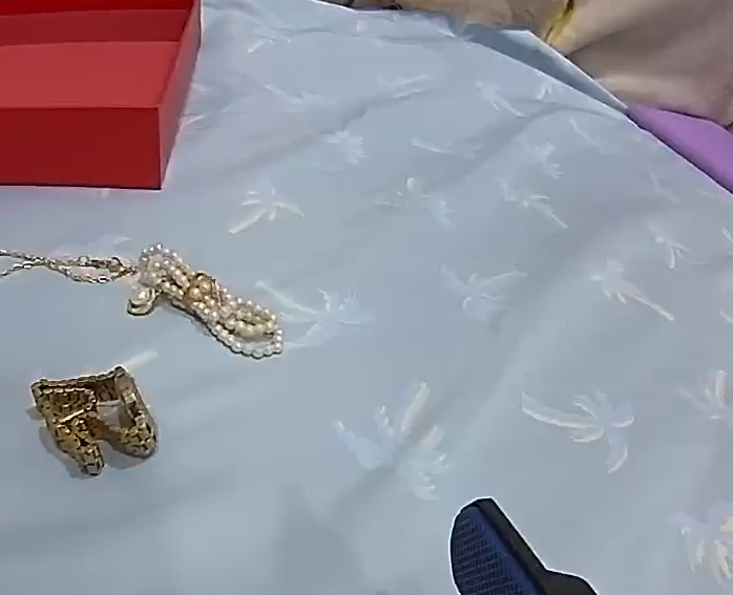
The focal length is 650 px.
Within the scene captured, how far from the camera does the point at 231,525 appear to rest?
0.561 ft

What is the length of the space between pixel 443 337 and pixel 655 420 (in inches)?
3.80

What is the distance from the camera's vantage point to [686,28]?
23.83 inches

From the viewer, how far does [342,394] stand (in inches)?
8.88

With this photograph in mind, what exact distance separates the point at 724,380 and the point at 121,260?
0.289 meters

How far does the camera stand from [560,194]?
1.372 feet

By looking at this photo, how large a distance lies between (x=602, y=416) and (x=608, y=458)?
0.022 m

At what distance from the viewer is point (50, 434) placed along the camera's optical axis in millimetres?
182

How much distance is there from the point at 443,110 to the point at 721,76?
419 millimetres

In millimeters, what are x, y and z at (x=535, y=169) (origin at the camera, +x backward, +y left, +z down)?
(-442, -121, -88)

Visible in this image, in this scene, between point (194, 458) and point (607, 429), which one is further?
point (607, 429)

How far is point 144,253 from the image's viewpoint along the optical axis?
0.253m

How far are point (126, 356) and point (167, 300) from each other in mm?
38

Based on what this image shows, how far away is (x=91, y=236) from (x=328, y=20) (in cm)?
36.7

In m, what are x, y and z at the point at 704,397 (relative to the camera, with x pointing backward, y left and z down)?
(-0.265, -0.156, 0.041)

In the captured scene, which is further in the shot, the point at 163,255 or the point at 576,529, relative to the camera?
the point at 163,255

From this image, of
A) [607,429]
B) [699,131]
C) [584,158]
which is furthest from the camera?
[699,131]

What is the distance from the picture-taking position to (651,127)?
61.6 centimetres

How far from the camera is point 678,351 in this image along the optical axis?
293mm

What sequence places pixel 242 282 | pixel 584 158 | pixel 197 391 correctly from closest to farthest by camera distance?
pixel 197 391
pixel 242 282
pixel 584 158

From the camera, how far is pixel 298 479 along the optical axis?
0.622 ft

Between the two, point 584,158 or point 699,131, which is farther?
point 699,131

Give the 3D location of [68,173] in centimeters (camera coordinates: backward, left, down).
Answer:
(-31.6, 15.5, -6.8)
